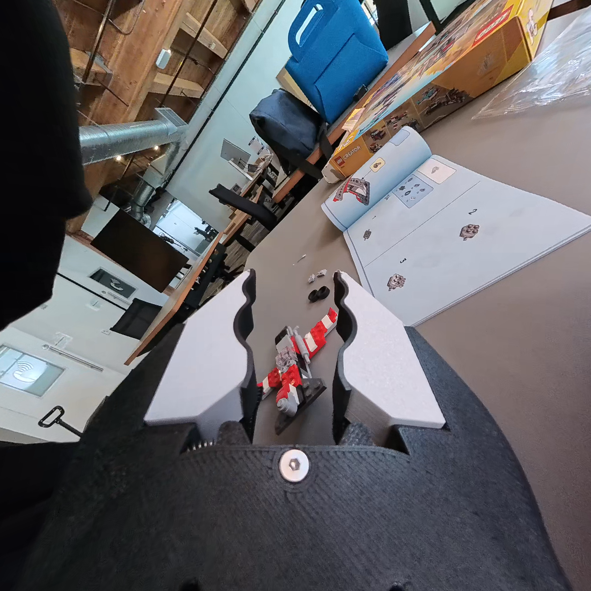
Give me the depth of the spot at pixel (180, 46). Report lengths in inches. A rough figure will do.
176 inches

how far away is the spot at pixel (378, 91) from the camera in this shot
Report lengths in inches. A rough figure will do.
18 inches

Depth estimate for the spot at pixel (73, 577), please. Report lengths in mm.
37 millimeters

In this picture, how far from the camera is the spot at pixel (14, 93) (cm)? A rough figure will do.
11 centimeters

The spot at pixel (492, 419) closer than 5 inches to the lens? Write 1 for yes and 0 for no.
1

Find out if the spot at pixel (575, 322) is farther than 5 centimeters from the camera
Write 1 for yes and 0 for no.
1

